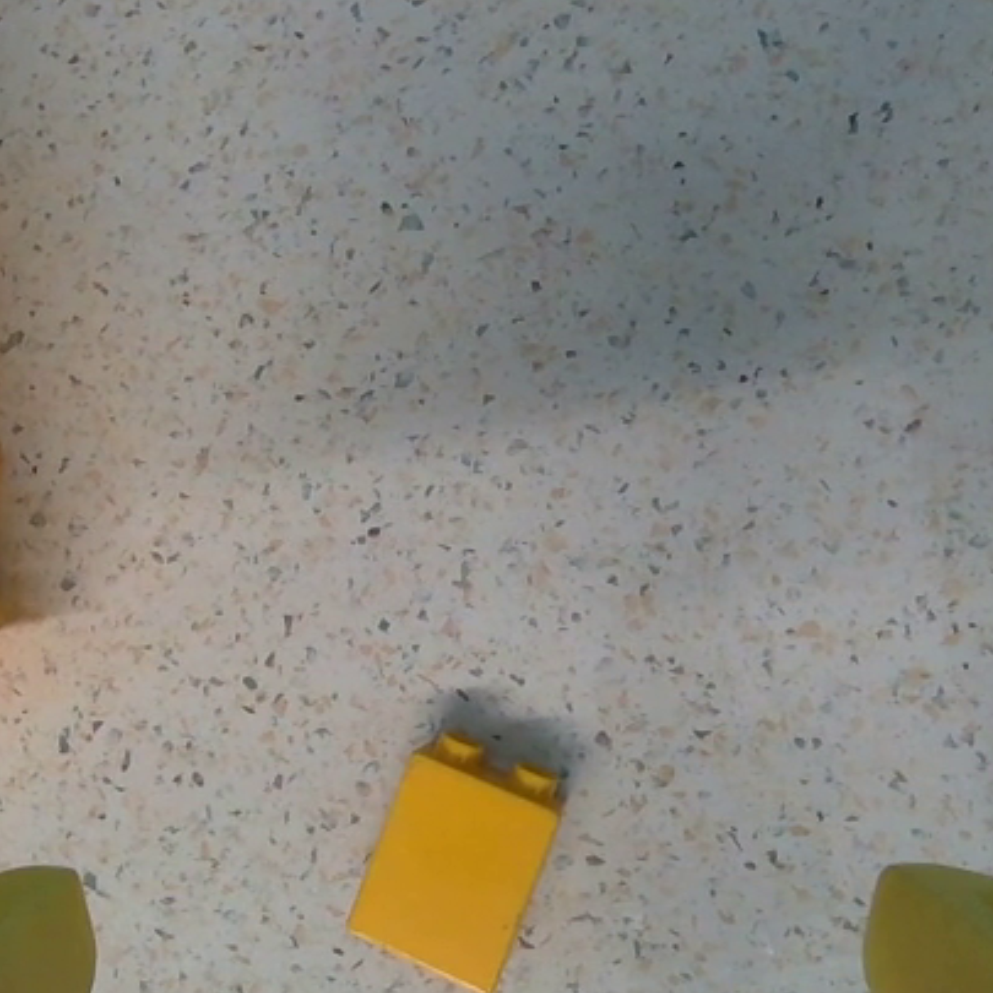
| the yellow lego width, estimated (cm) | 3.1 |
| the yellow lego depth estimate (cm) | 18.6 |
